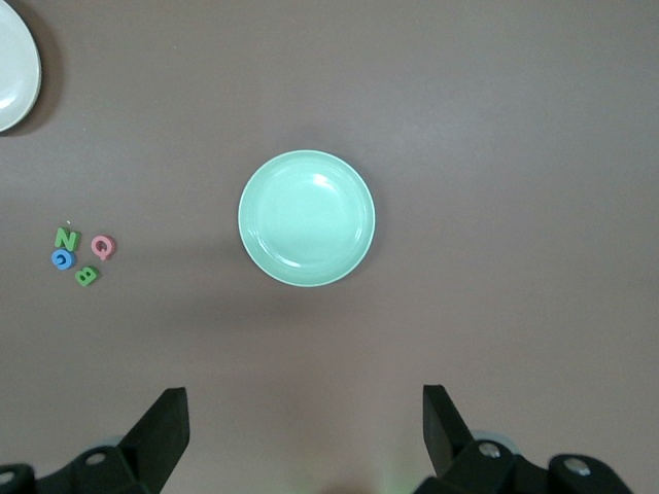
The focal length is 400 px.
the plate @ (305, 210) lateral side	left
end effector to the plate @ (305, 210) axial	17.5 inches
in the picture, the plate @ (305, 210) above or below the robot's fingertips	above
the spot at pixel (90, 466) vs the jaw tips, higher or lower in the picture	lower
